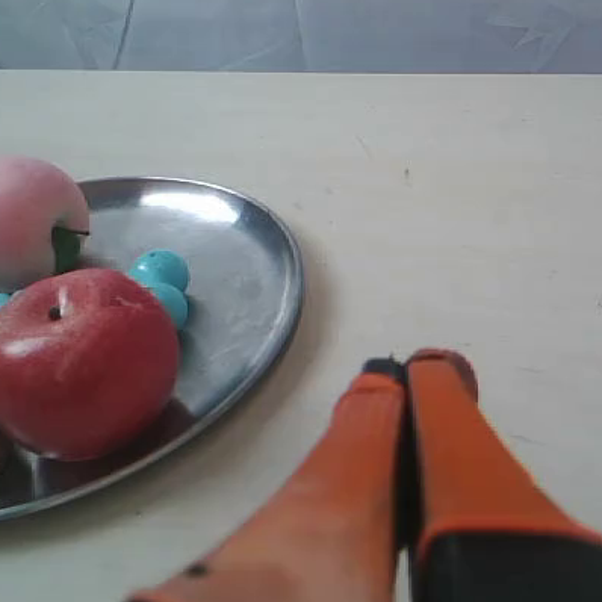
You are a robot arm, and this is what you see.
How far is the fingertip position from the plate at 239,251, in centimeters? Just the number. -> 36.4
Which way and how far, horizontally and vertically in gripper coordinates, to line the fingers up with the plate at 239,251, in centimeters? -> left 10.3, down 11.3
